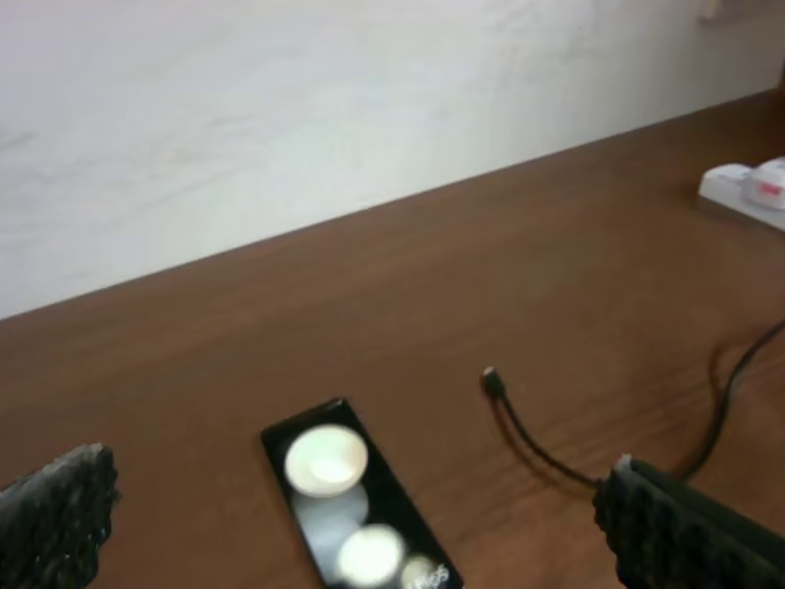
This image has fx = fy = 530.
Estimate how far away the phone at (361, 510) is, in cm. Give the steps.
True size ≈ 6.9 cm
Edge pixels: (306, 546), (399, 486)
Size in pixels = √((399 − 306)² + (546 − 486)²) = 111 px
Distance = focal length × true size ÷ size in pixels = 530 × 6.9 ÷ 111 = 32.9 cm
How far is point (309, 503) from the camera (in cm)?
34.0
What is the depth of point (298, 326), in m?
0.492
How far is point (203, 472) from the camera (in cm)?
37.2
